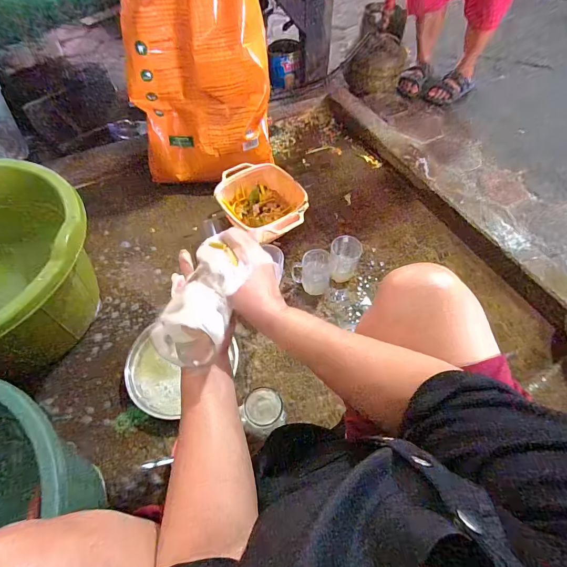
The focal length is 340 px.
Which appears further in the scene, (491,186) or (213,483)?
(491,186)

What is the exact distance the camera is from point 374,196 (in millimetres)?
1102

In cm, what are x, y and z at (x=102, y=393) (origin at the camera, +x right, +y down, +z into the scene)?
(-41.8, 25.4, 77.4)

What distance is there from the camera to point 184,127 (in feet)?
3.328

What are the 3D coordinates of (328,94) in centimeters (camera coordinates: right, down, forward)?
(18.1, -76.7, 136.9)

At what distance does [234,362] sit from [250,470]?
42.5 cm

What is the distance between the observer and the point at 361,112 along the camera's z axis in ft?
4.221

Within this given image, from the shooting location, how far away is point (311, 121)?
1329 mm

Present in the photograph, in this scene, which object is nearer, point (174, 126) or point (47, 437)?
point (47, 437)

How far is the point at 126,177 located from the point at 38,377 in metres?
0.727

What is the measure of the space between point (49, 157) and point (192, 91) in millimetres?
587

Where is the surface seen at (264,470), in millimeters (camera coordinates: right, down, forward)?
(-23, 219, 394)

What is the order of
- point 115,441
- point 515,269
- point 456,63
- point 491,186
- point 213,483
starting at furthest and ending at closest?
1. point 456,63
2. point 491,186
3. point 515,269
4. point 115,441
5. point 213,483

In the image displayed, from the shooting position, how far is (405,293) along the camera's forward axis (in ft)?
1.346

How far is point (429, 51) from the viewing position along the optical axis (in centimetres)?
144.4

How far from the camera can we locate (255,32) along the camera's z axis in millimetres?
908

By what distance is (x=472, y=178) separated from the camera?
1.220 m

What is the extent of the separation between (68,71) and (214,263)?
1436 mm

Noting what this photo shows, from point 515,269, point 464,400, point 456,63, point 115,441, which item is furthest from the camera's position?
point 456,63

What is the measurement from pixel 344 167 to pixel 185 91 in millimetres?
565

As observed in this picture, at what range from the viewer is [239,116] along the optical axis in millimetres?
1017

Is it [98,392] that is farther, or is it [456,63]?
[456,63]

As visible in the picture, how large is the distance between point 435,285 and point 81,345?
0.808 m
